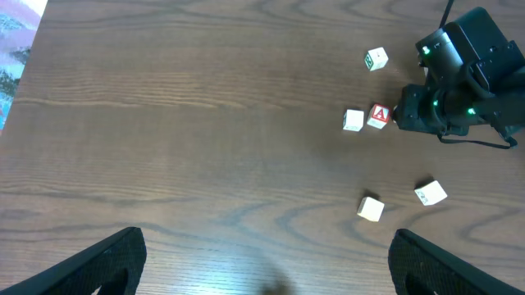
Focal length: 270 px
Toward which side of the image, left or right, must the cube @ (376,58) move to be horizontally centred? Left.
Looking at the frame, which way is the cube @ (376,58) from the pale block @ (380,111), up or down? Up.
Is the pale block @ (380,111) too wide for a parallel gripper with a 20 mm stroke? Yes.
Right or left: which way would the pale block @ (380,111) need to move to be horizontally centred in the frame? Left.
